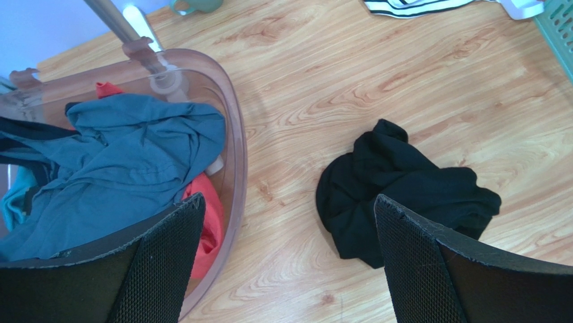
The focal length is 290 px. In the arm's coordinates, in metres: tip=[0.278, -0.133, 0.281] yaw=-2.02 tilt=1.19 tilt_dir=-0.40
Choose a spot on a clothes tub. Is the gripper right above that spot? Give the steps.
Clothes tub: at (239, 176)
Where the gripper would land: (316, 237)
Gap right in the image ≈ -0.077 m
Gap up in the image ≈ 0.057 m
Image right, in the arm's axes = (cos(yaw), sin(yaw)) = (cos(-2.02), sin(-2.02)) = (-0.434, -0.901)
Image up, in the arm's axes = (-sin(yaw), cos(yaw)) = (0.901, -0.434)
Move = gap right × image right + gap up × image up = -0.077 × (-0.434, -0.901) + 0.057 × (0.901, -0.434) = (0.085, 0.045) m
Goal = tip + move = (0.278, -0.133) + (0.085, 0.045) = (0.363, -0.088) m
Distance to move = √(0.085² + 0.045²) = 0.096 m
Lined up (within 0.02 m)? 0.096 ≥ 0.02, so no
